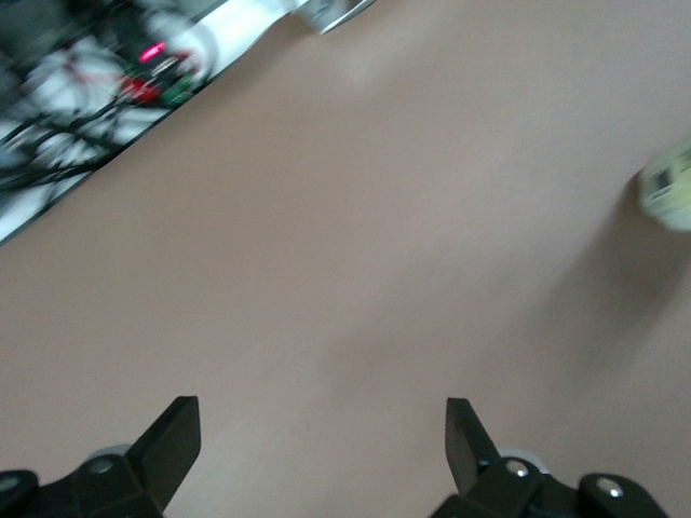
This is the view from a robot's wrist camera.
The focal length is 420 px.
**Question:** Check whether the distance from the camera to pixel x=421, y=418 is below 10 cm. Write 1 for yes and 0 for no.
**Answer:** 0

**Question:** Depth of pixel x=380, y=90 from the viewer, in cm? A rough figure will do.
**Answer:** 40

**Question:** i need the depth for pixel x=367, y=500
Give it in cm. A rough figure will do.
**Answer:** 31

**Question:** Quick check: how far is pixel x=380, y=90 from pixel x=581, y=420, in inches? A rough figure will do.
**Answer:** 13

